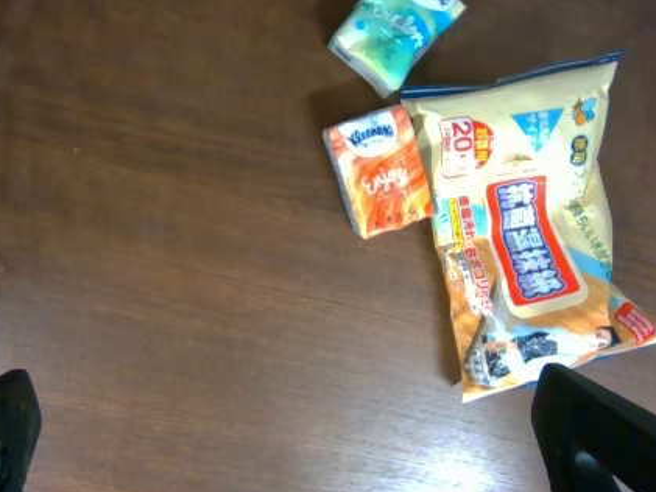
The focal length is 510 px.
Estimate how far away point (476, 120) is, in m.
0.323
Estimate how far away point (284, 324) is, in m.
0.349
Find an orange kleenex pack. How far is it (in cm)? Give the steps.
Location: (373, 148)
Edge pixels: (363, 117), (399, 228)
Size in the image = sqrt((399 - 363)**2 + (228 - 117)**2) = 117 px
True size ~ 7.5 cm
Depth = focal length * true size / size in the image = 510 * 7.5 / 117 = 32.7 cm
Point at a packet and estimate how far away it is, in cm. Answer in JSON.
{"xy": [410, 7], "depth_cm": 31.5}
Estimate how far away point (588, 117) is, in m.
0.323
